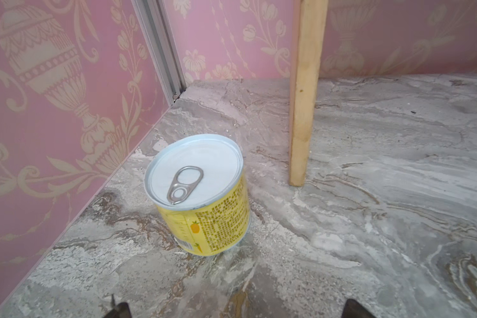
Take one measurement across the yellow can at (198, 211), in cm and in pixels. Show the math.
Real size ≈ 9.5 cm
Edges: (188, 136), (205, 255)
Apparent size = √((205 − 188)² + (255 − 136)²) = 120 px
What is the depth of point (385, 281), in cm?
15.1
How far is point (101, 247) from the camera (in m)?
0.201
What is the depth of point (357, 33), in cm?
33.3
